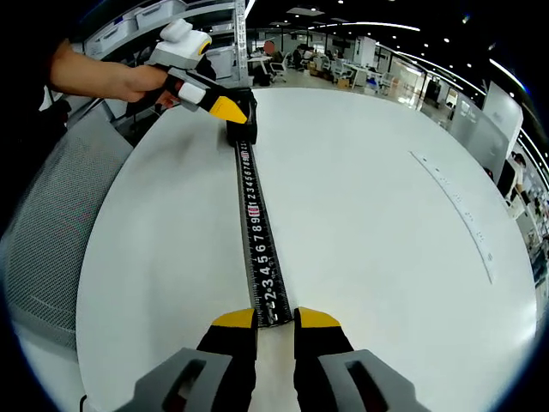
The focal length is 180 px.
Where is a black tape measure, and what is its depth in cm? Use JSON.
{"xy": [269, 298], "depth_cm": 11.9}
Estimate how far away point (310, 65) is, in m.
3.69
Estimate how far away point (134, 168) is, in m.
0.25
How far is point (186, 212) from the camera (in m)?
0.18
